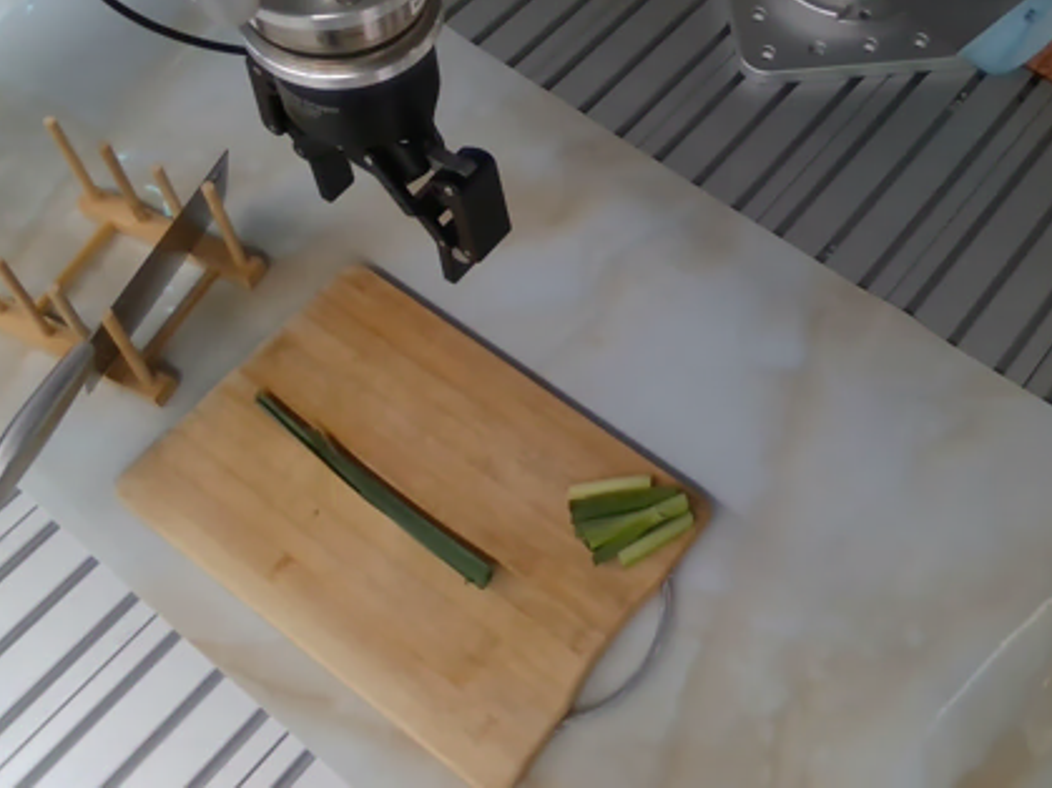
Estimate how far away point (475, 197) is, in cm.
56.0
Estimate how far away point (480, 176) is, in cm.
54.9
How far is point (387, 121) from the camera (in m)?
0.52
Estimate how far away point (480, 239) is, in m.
0.58
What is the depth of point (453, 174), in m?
0.54
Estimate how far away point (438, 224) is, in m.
0.58
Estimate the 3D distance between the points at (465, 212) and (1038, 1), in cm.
51.2
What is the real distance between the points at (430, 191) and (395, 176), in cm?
2.0
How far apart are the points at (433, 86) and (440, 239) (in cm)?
8.5
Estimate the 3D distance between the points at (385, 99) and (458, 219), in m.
0.07
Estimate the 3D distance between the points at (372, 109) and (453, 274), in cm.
13.0
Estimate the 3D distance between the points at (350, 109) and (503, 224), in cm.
10.4
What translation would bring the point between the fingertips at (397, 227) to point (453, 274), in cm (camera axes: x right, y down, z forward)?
3.4, 2.8, -2.6
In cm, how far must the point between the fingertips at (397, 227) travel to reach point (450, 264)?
5.4
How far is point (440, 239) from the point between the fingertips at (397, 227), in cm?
6.7
